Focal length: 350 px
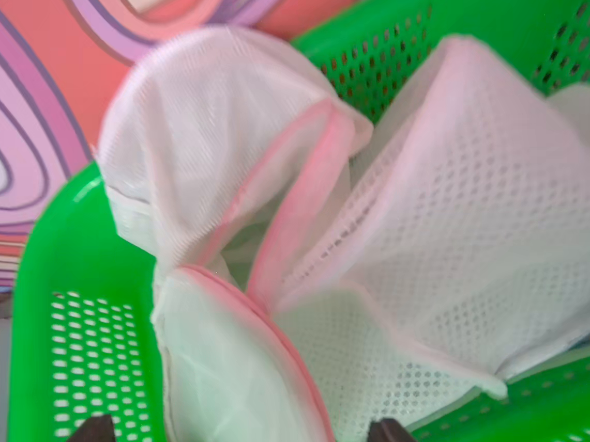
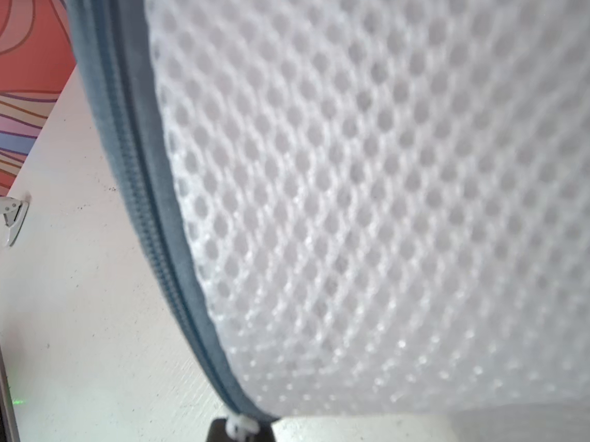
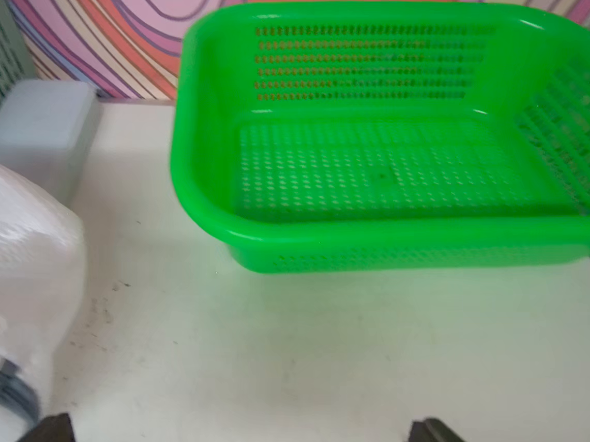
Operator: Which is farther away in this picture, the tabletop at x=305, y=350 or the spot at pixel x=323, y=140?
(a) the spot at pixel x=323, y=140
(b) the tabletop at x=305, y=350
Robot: a
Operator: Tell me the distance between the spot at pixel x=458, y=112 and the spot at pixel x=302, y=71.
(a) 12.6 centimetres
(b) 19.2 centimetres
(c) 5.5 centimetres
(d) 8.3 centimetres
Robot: b
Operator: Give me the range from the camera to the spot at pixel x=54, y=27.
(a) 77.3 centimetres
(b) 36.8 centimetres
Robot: b
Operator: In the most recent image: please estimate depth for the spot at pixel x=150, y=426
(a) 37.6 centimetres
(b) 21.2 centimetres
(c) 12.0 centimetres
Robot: b
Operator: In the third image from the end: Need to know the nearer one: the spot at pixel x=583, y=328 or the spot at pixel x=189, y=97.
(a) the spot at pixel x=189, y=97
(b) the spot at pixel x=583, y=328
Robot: b
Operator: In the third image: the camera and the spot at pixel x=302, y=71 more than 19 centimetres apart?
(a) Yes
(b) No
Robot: a
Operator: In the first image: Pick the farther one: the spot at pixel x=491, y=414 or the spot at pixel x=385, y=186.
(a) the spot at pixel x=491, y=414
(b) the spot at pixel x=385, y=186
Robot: a
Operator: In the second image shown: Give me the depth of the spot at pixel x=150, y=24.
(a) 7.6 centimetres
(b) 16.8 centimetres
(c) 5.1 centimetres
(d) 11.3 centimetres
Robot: c
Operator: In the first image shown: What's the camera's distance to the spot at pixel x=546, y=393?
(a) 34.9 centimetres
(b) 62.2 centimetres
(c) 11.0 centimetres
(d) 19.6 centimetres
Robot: d
